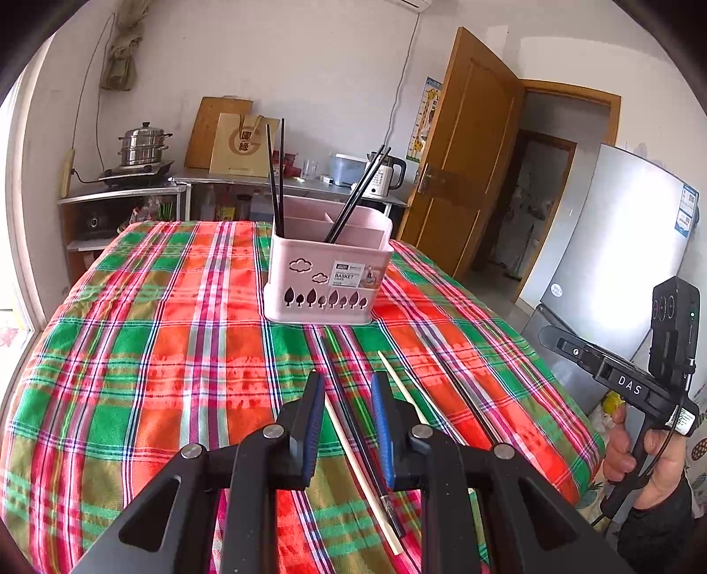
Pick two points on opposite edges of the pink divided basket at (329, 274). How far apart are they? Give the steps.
Physical size ≈ 14.0 cm
Edges: (270, 257), (385, 271)
Apparent size = sqrt((385 - 270)^2 + (271 - 257)^2) = 116 px
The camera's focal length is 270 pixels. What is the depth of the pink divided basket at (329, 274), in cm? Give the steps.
Depth = focal length * physical size / apparent size = 270 * 14.0 / 116 = 32.6 cm
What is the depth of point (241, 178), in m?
1.090
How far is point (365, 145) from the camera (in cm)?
152.8
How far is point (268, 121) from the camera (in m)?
1.043
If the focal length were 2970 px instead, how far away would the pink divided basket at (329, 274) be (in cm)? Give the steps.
Depth = focal length * physical size / apparent size = 2970 * 14.0 / 116 = 358.4 cm
